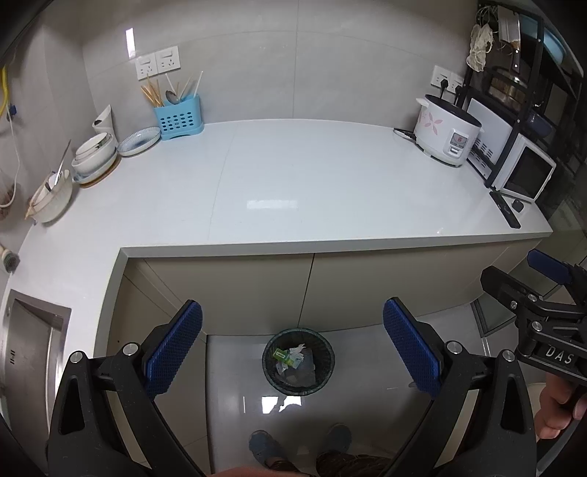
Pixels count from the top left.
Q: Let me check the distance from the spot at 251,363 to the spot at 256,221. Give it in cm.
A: About 85.3 cm
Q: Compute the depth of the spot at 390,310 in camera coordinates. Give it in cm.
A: About 10.0 cm
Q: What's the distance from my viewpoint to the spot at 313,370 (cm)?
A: About 89.4 cm
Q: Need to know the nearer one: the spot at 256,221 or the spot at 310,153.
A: The spot at 256,221
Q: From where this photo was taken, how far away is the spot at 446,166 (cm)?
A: About 62.0 cm
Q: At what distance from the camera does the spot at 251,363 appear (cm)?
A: About 97.8 cm
